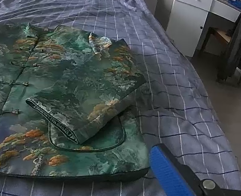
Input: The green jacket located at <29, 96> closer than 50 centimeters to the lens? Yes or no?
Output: Yes
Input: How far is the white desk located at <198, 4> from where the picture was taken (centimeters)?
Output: 157.0 centimeters
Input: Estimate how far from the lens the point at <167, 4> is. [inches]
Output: 67.5 inches
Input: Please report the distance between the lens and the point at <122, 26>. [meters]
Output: 0.871 meters
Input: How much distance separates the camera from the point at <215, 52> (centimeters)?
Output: 233.3 centimeters
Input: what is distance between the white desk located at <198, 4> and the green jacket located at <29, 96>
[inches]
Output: 70.0 inches
